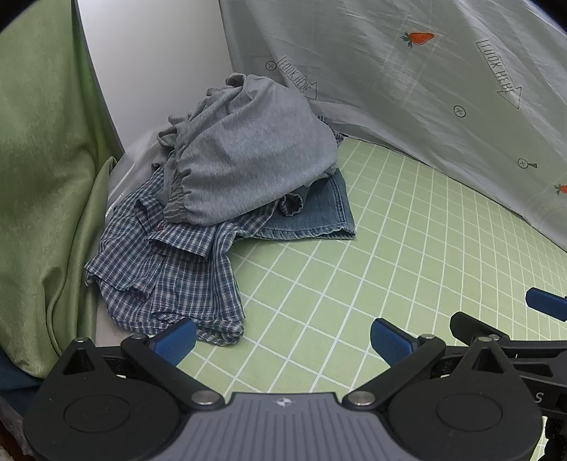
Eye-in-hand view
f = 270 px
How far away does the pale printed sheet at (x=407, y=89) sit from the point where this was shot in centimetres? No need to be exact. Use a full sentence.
Along the camera's viewing axis, the pale printed sheet at (x=407, y=89) is 44 centimeters out.
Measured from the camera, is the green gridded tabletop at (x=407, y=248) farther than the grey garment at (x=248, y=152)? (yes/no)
yes
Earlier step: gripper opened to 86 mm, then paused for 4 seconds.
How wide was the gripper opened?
86 mm
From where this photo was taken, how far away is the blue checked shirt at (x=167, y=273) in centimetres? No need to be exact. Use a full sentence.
The image puts the blue checked shirt at (x=167, y=273) at a depth of 31 centimeters.
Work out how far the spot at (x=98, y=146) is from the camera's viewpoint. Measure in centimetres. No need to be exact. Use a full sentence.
Along the camera's viewing axis, the spot at (x=98, y=146) is 43 centimeters out.
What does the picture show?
A pile of grey, checked and dark blue clothes lies on a pale green gridded surface, with a black gripper in the foreground and pale printed and green fabric around the edges.
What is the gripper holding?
The gripper isn't holding anything.
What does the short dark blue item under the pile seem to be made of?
Denim
